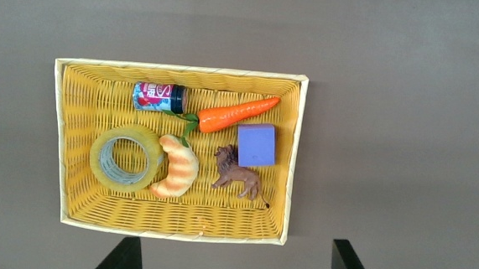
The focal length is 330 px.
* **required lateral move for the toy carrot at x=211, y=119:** left
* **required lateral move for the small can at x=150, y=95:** left
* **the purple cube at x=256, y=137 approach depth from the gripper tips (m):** 0.366
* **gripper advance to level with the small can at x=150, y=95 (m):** 0.367
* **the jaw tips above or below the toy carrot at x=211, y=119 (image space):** below
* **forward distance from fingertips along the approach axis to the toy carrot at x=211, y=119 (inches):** 15.2
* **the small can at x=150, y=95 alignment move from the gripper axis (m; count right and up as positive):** [-0.163, 0.070]
